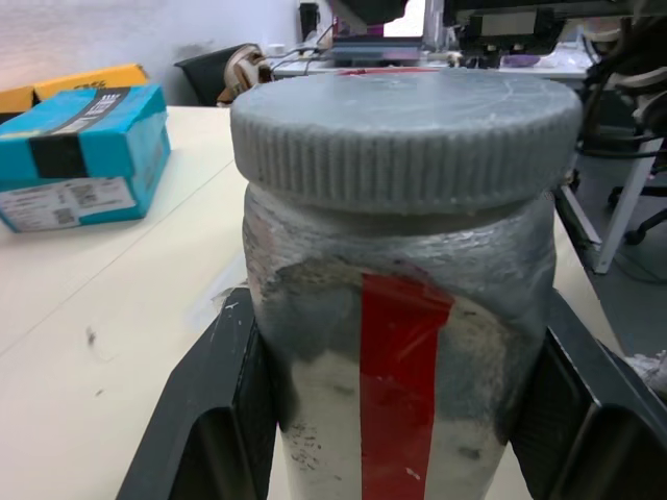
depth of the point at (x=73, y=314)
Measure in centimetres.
30.4 cm
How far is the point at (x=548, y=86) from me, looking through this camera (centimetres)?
6.4 cm
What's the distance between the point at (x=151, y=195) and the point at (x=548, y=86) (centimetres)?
45.4 cm
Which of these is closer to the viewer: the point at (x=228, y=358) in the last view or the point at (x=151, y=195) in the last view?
the point at (x=228, y=358) in the last view
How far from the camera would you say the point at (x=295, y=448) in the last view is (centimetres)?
7.6 cm
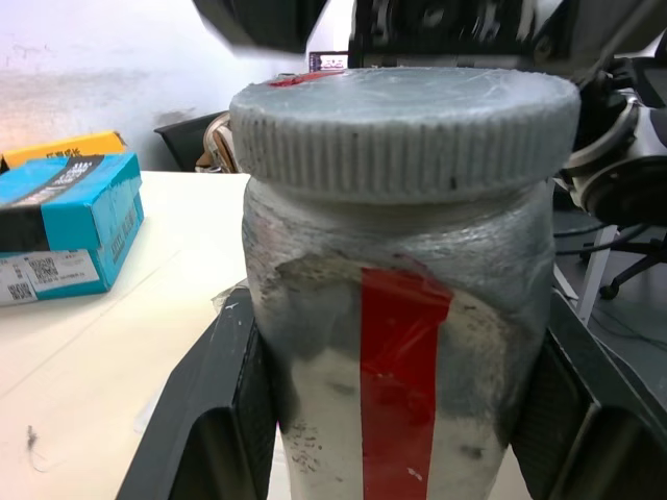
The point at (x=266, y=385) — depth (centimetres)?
7.2 cm
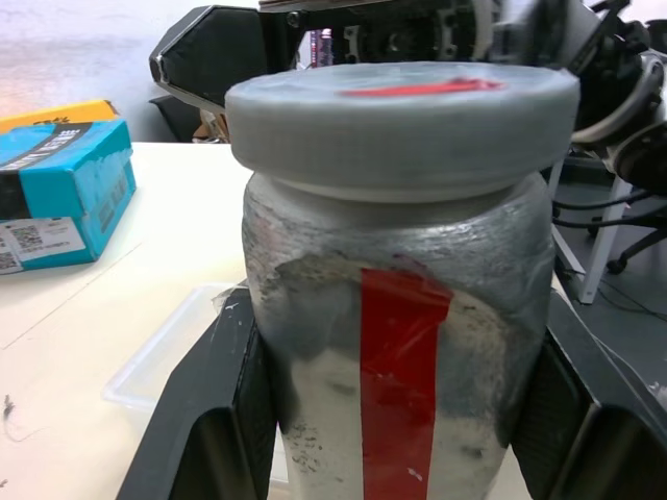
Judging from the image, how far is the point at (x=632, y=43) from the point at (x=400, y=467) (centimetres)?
28.8 cm
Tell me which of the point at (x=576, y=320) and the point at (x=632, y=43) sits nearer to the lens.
the point at (x=576, y=320)
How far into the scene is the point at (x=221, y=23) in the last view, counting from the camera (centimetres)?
11.6 cm
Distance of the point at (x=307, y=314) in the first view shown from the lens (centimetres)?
6.0 cm
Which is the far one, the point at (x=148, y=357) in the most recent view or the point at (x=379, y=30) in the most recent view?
the point at (x=148, y=357) in the most recent view
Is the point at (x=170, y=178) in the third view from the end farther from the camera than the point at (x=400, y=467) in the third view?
yes
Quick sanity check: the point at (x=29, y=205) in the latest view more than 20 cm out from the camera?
yes
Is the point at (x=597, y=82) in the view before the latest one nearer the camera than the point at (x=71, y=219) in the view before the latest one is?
yes
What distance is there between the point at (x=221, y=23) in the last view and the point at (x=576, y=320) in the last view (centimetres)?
11.6 cm
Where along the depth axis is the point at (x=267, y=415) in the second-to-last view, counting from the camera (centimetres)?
7.3 cm
